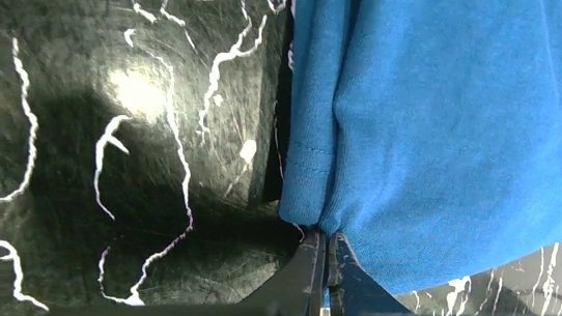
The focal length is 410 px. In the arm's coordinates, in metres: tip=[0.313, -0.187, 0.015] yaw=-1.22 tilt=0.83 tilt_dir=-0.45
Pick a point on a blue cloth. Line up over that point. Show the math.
Blue cloth: at (473, 78)
Where the gripper would land: (316, 238)
Gap right in the image ≈ 0.057 m
Gap up in the image ≈ 0.059 m
Image right, in the arm's axes = (cos(yaw), sin(yaw)) = (cos(-1.22), sin(-1.22)) = (0.344, -0.939)
Image up, in the arm's axes = (-sin(yaw), cos(yaw)) = (0.939, 0.344)
Move = gap right × image right + gap up × image up = 0.057 × (0.344, -0.939) + 0.059 × (0.939, 0.344) = (0.075, -0.033) m
Target = tip + move = (0.313, -0.187) + (0.075, -0.033) = (0.388, -0.220) m
Distance to move = √(0.075² + (-0.033)²) = 0.082 m
Already lined up (within 0.02 m)? 0.082 ≥ 0.02, so no
